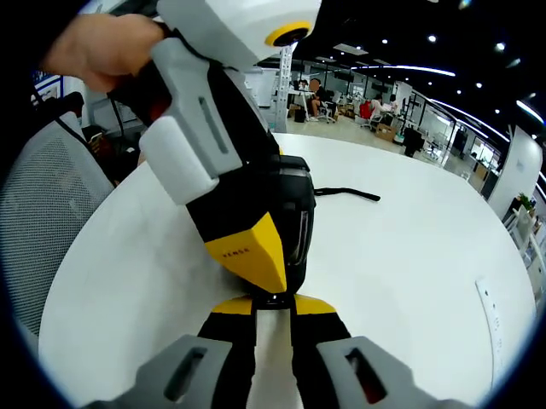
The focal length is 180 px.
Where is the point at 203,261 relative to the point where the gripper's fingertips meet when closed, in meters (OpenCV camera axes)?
(-0.068, -0.018, 0.020)

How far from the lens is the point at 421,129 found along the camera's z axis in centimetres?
339.2

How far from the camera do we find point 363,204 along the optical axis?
227mm

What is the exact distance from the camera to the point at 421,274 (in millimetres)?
140

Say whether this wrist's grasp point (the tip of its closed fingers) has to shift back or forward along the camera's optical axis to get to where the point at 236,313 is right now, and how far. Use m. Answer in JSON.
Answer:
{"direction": "back", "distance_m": 0.046}

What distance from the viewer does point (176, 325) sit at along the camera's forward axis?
98 mm

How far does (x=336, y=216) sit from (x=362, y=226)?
1.31 inches

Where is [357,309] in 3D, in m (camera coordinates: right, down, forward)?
(0.065, 0.079, 0.118)

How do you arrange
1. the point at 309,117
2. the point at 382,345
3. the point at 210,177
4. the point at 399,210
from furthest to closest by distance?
the point at 309,117, the point at 399,210, the point at 382,345, the point at 210,177

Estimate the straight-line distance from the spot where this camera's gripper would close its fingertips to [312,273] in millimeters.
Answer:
35

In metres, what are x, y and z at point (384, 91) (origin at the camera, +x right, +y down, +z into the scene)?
(3.460, -3.822, 4.046)

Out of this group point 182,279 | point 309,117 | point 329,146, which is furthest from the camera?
point 309,117

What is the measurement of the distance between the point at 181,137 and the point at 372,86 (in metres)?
6.46

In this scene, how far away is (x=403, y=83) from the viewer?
11.227 ft

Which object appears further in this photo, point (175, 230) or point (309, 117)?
point (309, 117)

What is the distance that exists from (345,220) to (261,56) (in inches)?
7.25

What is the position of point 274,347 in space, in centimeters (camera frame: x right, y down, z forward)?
(-0.1, 9.2, 9.6)

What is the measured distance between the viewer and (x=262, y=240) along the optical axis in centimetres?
7.3

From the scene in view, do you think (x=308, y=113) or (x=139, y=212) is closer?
(x=139, y=212)

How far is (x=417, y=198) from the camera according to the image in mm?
259

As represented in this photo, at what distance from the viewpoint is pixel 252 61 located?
92mm

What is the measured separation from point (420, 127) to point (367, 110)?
1.64m

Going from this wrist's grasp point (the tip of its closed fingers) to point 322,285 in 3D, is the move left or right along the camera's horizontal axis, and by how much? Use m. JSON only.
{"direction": "right", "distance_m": 0.034}

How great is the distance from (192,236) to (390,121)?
17.169ft

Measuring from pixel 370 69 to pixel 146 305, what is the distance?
6.72 metres

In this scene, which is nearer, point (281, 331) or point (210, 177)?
point (210, 177)

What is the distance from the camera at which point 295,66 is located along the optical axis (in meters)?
4.24
